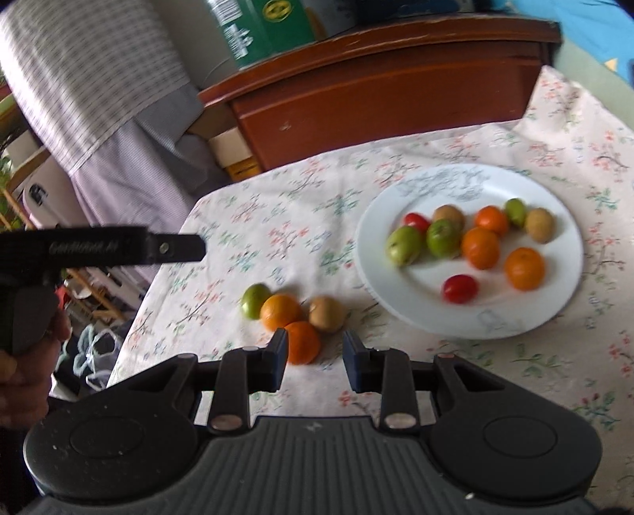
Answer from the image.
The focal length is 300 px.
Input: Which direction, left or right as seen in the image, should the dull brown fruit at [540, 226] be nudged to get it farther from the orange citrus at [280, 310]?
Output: right
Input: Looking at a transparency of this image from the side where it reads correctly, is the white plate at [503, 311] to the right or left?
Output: right
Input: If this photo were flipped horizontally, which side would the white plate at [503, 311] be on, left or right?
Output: left
